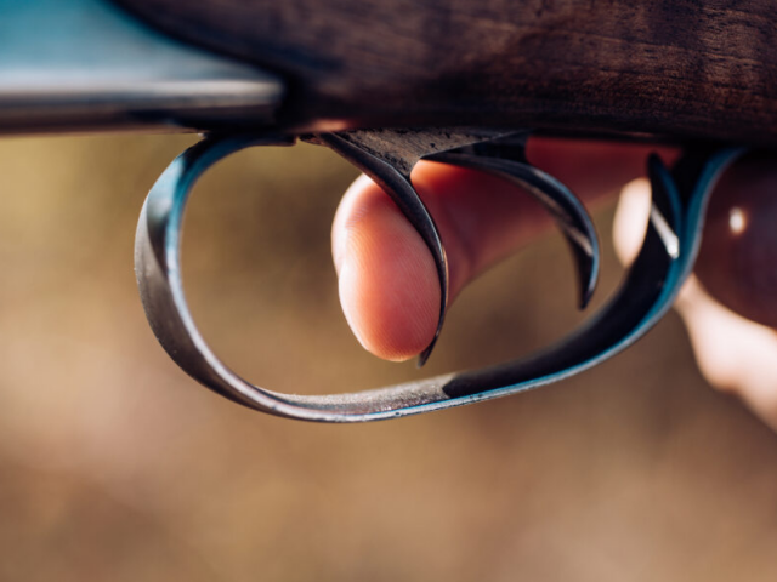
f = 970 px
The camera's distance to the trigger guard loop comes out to 123 millimetres.
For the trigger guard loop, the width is 37 millimetres.
